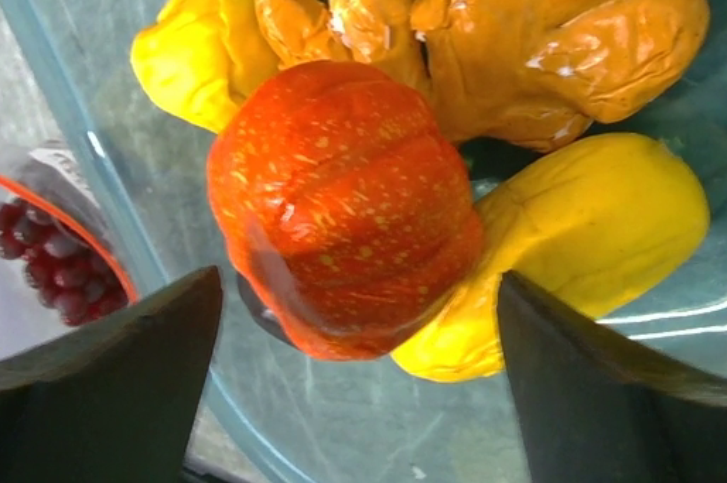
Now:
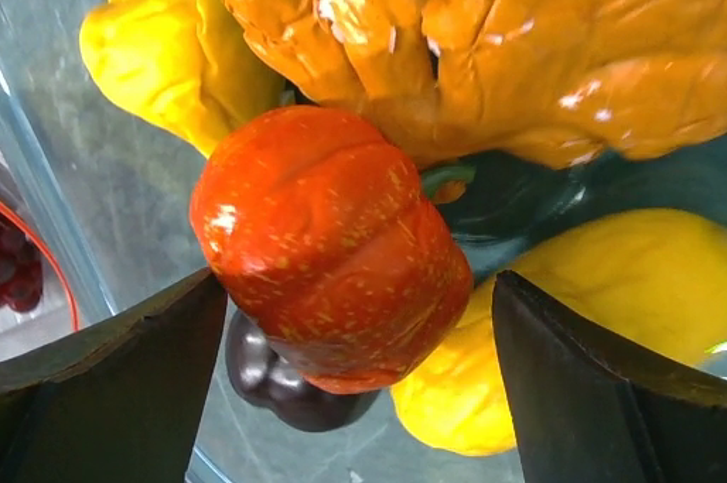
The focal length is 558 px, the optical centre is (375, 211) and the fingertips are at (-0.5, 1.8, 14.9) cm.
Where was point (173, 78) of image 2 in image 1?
[204, 79]
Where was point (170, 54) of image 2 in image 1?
[200, 57]
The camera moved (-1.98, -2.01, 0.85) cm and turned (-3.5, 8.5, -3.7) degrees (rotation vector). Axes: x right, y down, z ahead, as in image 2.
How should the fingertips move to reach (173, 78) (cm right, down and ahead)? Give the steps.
Same point in image 1: (204, 79)
Lens distortion: small
Corrected for the turn = (204, 79) rotated by (3.5, -8.5, 3.7) degrees = (115, 19)
Parallax in y = 19 - 78 = -59 px
Pixels from centre = 19 - 211 = -192 px
Depth = (focal length * move down - pixels from centre * move ahead) / parallax = (558 * (-2.01) - (-192) * 0.85) / (-59) = (-1121.58 - (-163.2)) / (-59) = -958.38 / (-59) = 16.2 cm
Right of the camera = (x - centre x) * depth / focal length = (173 - 375) * 16.2 / 558 = -5.9 cm
Down from the camera = (y - centre y) * depth / focal length = (78 - 211) * 16.2 / 558 = -3.9 cm
From the fingertips = (right, down, depth) - fingertips = (-5.9, -3.9, 16.2) - (-0.5, 1.8, 14.9) = (-5.4, -5.7, 1.3) cm
Between the fingers? no
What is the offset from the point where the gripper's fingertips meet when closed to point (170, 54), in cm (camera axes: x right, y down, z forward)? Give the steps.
Same point in image 1: (200, 57)
Lens distortion: small
Corrected for the turn = (200, 57) rotated by (3.5, -8.5, 3.7) degrees = (112, -6)
Parallax in y = -6 - 54 = -60 px
Pixels from centre = -6 - 211 = -217 px
Depth = (focal length * move down - pixels from centre * move ahead) / parallax = (558 * (-2.01) - (-217) * 0.85) / (-60) = (-1121.58 - (-184.45)) / (-60) = -937.13 / (-60) = 15.6 cm
Right of the camera = (x - centre x) * depth / focal length = (170 - 375) * 15.6 / 558 = -5.7 cm
Down from the camera = (y - centre y) * depth / focal length = (54 - 211) * 15.6 / 558 = -4.4 cm
From the fingertips = (right, down, depth) - fingertips = (-5.7, -4.4, 15.6) - (-0.5, 1.8, 14.9) = (-5.2, -6.2, 0.7) cm
Between the fingers? no
